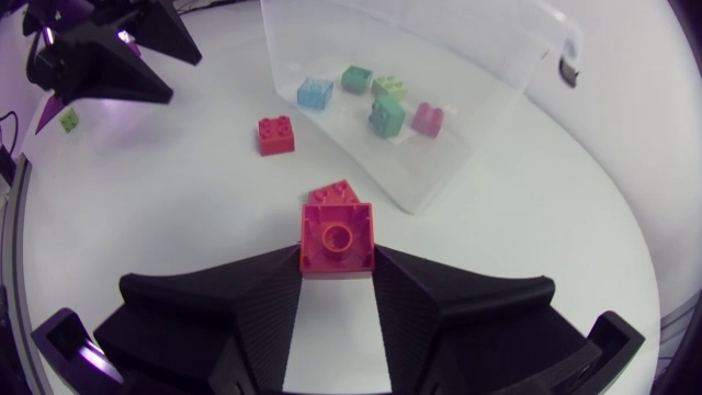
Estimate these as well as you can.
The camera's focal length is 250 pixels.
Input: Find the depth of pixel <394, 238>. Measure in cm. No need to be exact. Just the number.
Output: 19
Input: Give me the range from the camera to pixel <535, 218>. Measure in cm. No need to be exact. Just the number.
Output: 21
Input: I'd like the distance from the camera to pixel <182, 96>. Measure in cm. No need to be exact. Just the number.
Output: 28
